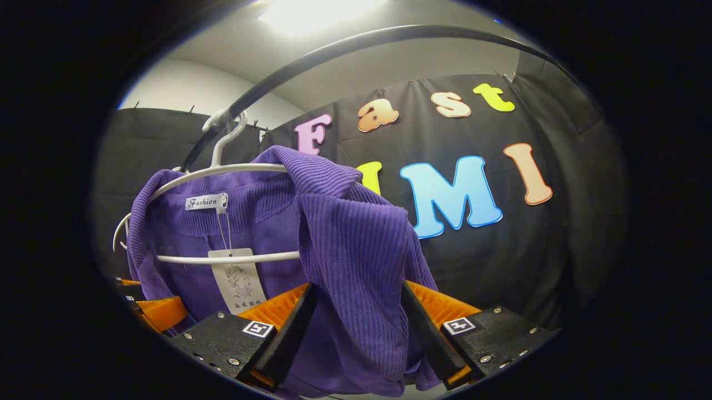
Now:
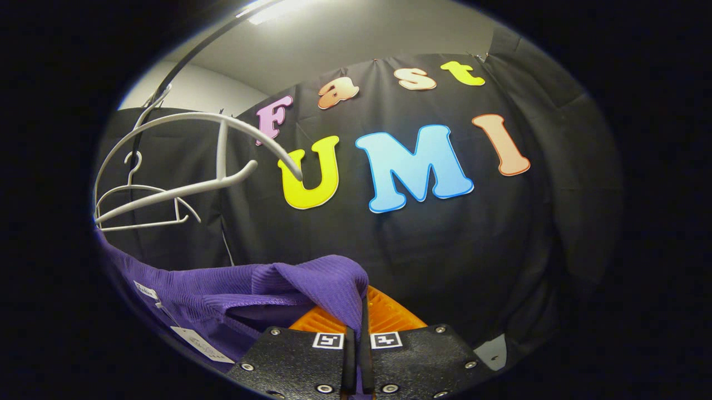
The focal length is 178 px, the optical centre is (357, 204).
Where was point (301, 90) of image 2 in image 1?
[339, 109]
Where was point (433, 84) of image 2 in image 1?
[468, 111]
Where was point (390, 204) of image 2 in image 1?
[430, 231]
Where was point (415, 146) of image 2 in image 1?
[454, 177]
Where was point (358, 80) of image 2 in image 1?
[396, 103]
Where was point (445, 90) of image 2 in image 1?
[479, 117]
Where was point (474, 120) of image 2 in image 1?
[505, 150]
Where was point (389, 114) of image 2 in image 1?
[429, 142]
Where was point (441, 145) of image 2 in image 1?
[477, 176]
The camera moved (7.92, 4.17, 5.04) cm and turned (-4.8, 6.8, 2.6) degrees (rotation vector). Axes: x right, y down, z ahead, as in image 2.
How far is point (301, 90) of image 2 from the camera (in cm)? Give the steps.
Match in image 1: (339, 109)
Lens distortion: too large to triangulate
Depth by eye: about 79.7 cm
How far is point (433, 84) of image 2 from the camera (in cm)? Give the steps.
Match in image 1: (468, 111)
Lens distortion: too large to triangulate
Depth by eye: about 55.6 cm
